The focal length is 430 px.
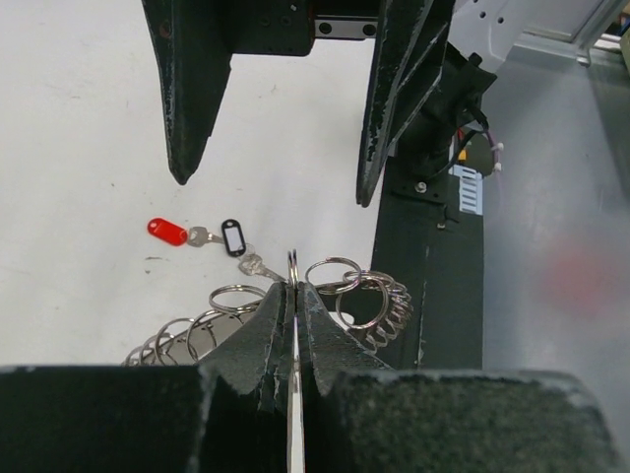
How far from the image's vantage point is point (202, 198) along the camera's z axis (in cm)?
47.4

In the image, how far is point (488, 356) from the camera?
1.433ft

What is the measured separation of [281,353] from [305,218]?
1.294 feet

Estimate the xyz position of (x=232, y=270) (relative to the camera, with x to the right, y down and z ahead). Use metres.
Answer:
(-0.085, 0.035, 0.440)

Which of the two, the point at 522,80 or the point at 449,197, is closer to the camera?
the point at 449,197

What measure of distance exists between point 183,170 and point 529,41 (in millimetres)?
701

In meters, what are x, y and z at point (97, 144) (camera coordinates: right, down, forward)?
(-0.253, -0.107, 0.487)

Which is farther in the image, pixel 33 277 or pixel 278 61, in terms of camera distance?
pixel 278 61

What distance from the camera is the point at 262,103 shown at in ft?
1.791

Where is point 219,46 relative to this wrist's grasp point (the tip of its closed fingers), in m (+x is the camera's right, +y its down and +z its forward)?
(-0.034, -0.100, 0.030)

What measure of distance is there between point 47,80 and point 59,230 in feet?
0.718

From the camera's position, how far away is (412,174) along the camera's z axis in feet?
1.699

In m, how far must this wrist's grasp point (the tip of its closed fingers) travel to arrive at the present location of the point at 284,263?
0.303

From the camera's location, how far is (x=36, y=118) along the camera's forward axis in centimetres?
49.3

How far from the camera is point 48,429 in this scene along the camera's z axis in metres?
0.030

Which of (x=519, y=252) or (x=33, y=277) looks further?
(x=519, y=252)

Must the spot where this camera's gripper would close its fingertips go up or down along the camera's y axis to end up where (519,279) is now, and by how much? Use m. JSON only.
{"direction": "down", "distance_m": 0.028}

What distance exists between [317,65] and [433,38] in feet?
1.512

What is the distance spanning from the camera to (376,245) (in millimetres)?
476

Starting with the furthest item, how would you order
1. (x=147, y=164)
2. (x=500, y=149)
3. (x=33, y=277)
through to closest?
(x=500, y=149)
(x=147, y=164)
(x=33, y=277)

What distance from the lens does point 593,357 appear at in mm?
452

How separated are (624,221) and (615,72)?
27.8cm

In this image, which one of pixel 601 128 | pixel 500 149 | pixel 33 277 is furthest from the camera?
pixel 601 128

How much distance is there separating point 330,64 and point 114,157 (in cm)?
31.0

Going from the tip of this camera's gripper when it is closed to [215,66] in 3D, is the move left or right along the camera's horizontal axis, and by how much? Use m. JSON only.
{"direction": "left", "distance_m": 0.035}

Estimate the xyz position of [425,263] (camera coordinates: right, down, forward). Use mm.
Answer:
(121, 30, 474)

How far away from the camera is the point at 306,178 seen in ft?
1.651
